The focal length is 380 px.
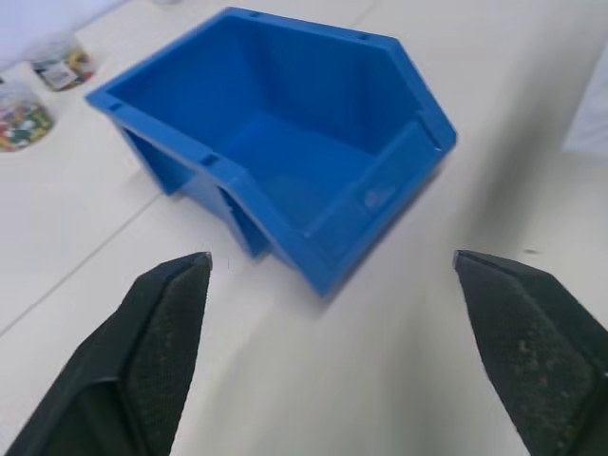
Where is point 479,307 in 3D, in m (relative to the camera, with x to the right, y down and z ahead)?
(0.042, 0.019, 0.090)

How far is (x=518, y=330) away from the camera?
74 mm

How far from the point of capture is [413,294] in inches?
7.62

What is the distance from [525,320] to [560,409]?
16 mm

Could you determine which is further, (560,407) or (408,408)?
(408,408)

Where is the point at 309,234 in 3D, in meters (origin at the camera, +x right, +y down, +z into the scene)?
(0.002, 0.002, 0.166)

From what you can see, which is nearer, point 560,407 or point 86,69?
point 560,407

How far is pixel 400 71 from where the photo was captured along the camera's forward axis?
0.640 ft

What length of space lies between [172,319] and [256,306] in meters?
0.135

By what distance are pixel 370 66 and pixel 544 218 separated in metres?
0.126

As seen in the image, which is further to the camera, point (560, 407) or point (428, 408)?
point (428, 408)

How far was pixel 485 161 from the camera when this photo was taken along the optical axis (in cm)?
23.2

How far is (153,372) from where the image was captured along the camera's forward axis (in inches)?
2.54

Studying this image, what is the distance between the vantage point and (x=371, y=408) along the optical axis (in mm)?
164

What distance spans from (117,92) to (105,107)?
0.85 inches

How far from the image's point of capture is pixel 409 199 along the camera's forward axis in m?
0.226

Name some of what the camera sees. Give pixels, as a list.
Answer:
- bin (286, 142)

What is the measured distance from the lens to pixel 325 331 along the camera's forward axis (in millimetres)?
191
